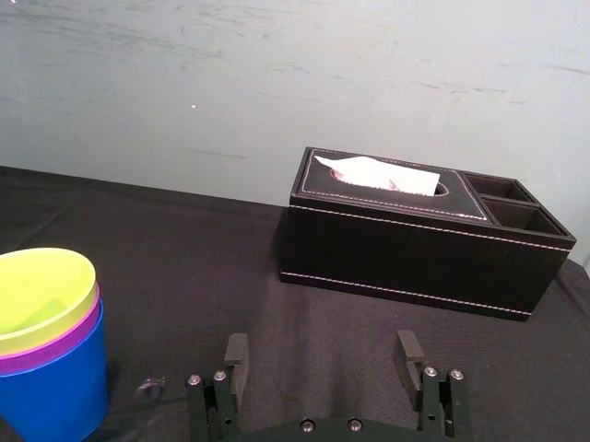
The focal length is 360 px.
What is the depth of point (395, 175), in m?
0.349
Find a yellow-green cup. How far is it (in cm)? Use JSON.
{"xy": [41, 286], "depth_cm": 19.8}
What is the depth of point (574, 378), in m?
0.295
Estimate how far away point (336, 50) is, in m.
0.607
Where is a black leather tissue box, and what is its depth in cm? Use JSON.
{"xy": [419, 235], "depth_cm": 30.8}
